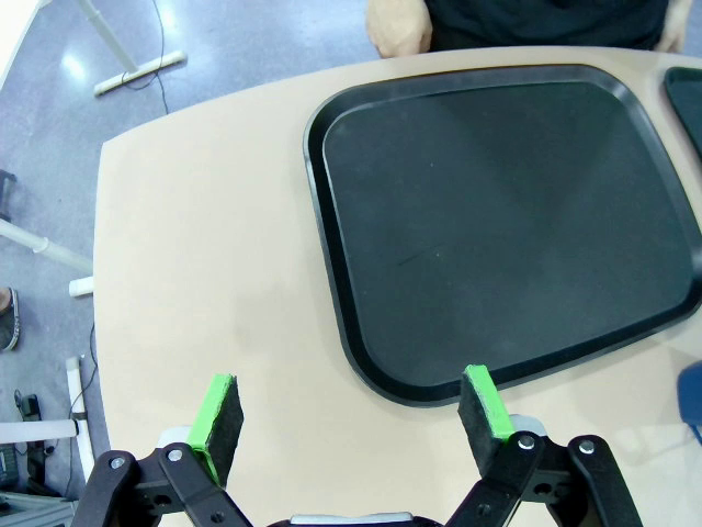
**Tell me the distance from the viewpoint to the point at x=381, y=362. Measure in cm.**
About 27.3 cm

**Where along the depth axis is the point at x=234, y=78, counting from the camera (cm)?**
About 141.5 cm

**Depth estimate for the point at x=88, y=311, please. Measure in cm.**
About 122.9 cm

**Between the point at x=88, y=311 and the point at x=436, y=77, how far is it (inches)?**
About 55.6 in

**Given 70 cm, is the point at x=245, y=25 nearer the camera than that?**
No

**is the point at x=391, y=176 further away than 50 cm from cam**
No

